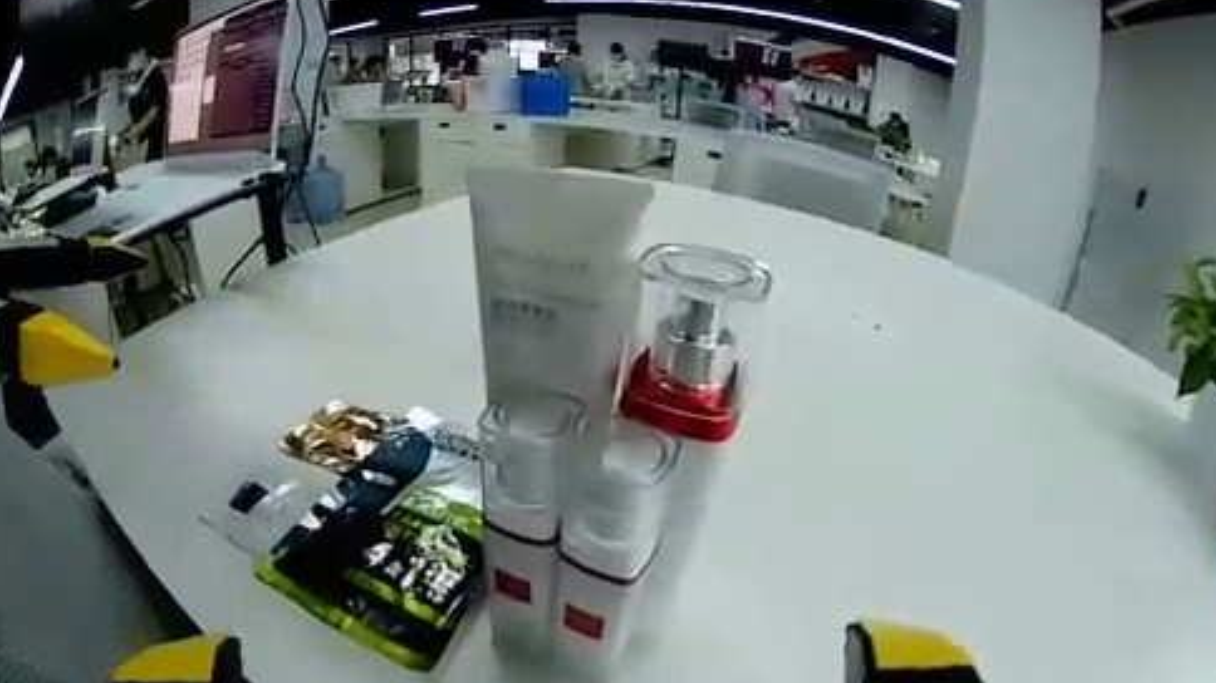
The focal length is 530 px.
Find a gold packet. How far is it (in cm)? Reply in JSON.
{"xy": [340, 430], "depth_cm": 34.0}
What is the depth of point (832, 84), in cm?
379.8
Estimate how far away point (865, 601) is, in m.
0.23
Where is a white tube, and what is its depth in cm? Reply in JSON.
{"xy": [553, 229], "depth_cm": 15.1}
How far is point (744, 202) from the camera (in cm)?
96.1
